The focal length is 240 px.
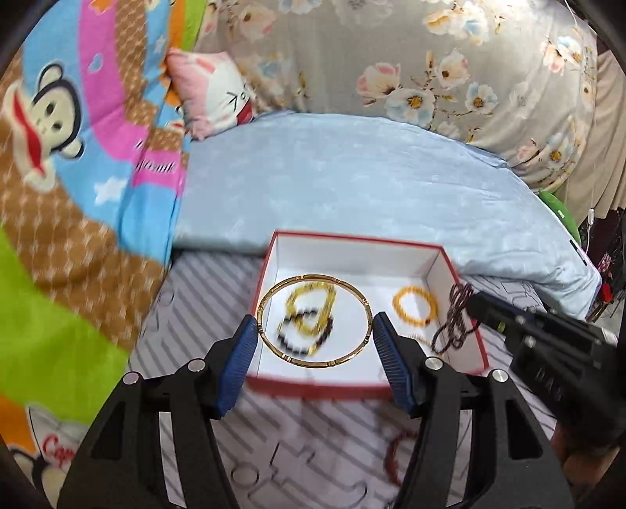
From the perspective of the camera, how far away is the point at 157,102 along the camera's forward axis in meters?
0.44

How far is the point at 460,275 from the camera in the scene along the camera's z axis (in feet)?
1.14

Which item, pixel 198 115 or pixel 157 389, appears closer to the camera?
pixel 157 389

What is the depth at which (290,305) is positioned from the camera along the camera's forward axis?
288mm

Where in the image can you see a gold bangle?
[366, 313]

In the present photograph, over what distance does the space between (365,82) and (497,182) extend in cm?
65.9

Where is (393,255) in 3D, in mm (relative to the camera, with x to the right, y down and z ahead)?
(108, 2, 313)

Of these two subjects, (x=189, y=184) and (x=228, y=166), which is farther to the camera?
(x=228, y=166)

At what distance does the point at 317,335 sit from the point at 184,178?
40.7 centimetres

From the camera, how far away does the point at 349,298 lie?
305 millimetres

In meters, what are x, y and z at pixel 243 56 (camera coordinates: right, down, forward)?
(-0.287, -0.810, 0.707)

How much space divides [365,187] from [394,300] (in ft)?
0.84

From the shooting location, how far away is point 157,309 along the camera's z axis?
10.35 inches

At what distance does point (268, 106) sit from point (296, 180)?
26.70 inches

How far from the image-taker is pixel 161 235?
1.017 ft

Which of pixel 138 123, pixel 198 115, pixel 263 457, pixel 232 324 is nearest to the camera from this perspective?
pixel 263 457

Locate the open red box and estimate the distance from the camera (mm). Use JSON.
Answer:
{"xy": [313, 384], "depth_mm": 162}

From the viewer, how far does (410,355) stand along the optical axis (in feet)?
0.26

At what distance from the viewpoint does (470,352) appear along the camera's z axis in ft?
0.67
